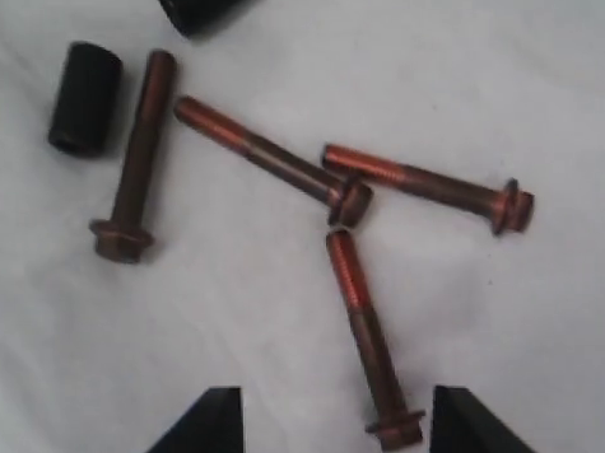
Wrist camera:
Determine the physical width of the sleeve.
1.7 cm
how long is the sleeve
3.3 cm or so.
